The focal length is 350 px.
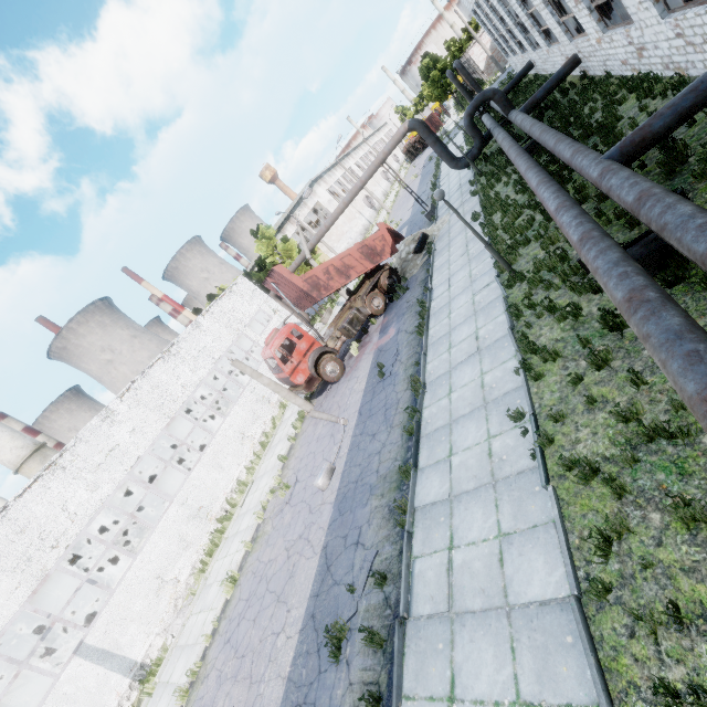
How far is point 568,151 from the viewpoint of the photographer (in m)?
9.97

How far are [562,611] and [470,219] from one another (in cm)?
1657

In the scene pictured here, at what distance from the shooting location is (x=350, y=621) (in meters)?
7.13

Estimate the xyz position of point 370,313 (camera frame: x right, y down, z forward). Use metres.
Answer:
(0.90, -2.11, 18.53)

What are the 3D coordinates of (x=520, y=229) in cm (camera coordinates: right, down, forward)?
(563, -418, 1189)

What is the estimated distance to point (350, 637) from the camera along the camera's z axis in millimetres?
6863

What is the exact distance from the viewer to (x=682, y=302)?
5.82 meters

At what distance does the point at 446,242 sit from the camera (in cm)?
1812

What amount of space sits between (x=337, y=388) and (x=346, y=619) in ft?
35.2

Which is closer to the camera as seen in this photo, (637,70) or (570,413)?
(570,413)

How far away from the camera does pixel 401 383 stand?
12.0m

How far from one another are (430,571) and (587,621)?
2663 mm

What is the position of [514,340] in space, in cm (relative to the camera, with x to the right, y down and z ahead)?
(384, -30, 844)

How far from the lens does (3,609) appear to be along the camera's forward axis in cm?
1219

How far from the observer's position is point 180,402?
20016 mm

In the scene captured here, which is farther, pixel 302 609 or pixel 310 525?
pixel 310 525

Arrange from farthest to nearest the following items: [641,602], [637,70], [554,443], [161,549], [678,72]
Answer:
[161,549]
[637,70]
[678,72]
[554,443]
[641,602]

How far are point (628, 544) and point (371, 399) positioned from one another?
9250mm

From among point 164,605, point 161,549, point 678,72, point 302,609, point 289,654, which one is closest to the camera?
point 289,654

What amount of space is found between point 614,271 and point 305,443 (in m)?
13.2

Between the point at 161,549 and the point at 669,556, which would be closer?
the point at 669,556

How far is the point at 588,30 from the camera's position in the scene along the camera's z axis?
13.5 m

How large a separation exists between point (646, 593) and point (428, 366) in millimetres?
7786
